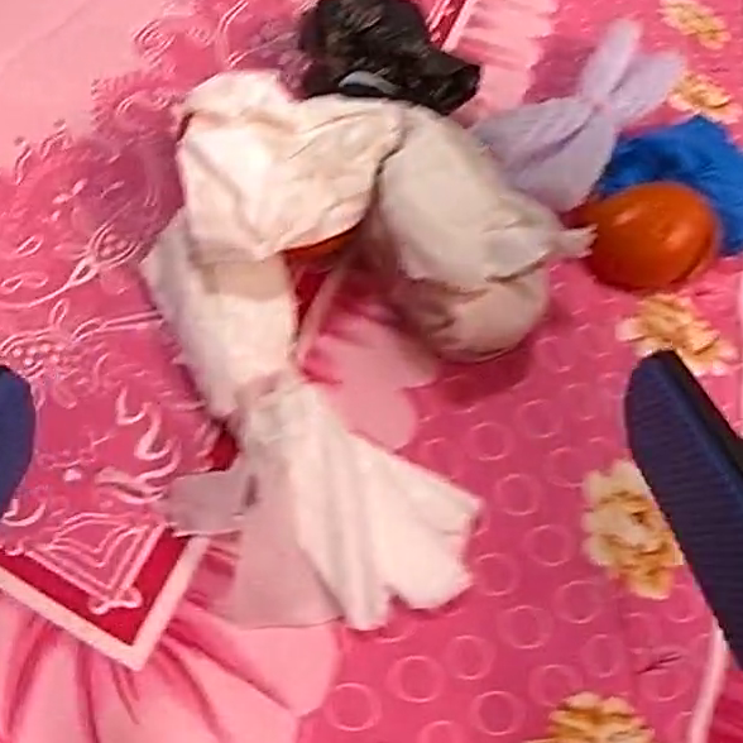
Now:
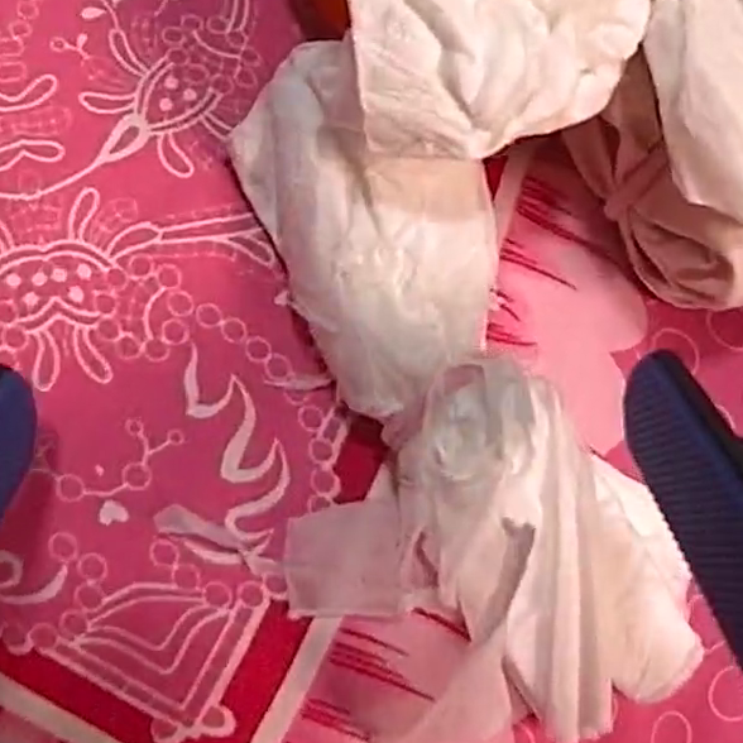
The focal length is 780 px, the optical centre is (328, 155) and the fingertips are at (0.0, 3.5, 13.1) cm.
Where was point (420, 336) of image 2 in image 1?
[243, 365]
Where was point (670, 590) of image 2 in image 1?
[436, 531]
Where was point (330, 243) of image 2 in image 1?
[193, 316]
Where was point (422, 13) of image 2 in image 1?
[222, 182]
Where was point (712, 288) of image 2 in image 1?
[447, 334]
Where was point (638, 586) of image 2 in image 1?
[405, 526]
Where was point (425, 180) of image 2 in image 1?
[245, 277]
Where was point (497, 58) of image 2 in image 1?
[266, 202]
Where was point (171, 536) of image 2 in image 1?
[105, 487]
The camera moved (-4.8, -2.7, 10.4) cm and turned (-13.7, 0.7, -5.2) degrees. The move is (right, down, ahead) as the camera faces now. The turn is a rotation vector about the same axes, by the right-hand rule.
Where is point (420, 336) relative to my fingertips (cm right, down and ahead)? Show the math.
Match in image 1: (243, 365)
Lens distortion: small
Without the rotation = (243, 365) rotated by (13.7, -0.7, 5.2) degrees = (226, 165)
Parallax in x = 226 − 420 = -194 px
Pixels from centre = 226 − 328 = -102 px
Depth = (focal length × move right − pixels from centre × move ahead) ÷ parallax = (780 × (-4.8) − (-102) × 10.4) ÷ (-194) = (-3744 − (-1060.8)) ÷ (-194) = -2683.2 ÷ (-194) = 13.8 cm
Right of the camera = (x − centre x) × depth ÷ focal length = (420 − 328) × 13.8 ÷ 780 = 1.6 cm
Down from the camera = (y − centre y) × depth ÷ focal length = (336 − 155) × 13.8 ÷ 780 = 3.2 cm
From the fingertips = (right, down, depth) − fingertips = (1.6, 3.2, 13.8) − (0.0, 3.5, 13.1) = (1.6, -0.3, 0.7) cm
Would the fingertips close on that exact spot? maybe
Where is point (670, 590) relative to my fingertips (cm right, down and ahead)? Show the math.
Match in image 1: (436, 531)
Lens distortion: too large to triangulate
Depth ≈ 13.0 cm
Right of the camera ≈ 7.0 cm
Down from the camera ≈ 8.9 cm
From the fingertips = (right, down, depth) − fingertips = (7.0, 8.9, 13.0) − (0.0, 3.5, 13.1) = (7.0, 5.4, -0.1) cm
Would the fingertips close on that exact spot? no
